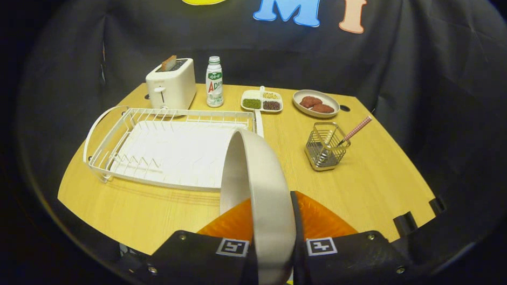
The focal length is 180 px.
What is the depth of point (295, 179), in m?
0.39
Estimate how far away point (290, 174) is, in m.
0.40
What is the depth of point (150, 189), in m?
0.28
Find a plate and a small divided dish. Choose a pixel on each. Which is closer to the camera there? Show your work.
Plate: at (305, 92), depth ≈ 74.5 cm
Small divided dish: at (260, 99), depth ≈ 66.3 cm
Depths: 66.3 < 74.5
Closer: small divided dish
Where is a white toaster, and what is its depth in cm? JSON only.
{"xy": [171, 83], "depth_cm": 43.5}
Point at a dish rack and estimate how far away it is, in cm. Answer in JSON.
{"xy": [161, 149], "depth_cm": 38.0}
